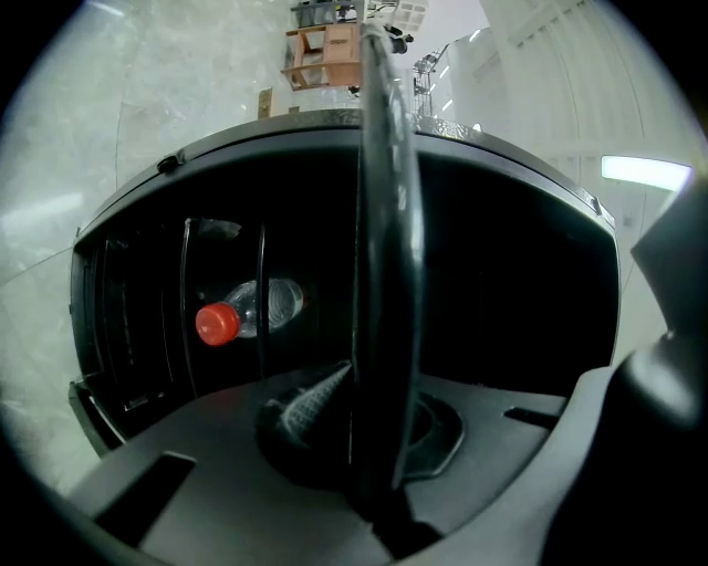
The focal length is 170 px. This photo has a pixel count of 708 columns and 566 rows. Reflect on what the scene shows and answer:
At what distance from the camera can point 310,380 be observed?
7.7 centimetres

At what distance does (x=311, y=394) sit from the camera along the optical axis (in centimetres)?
6.8
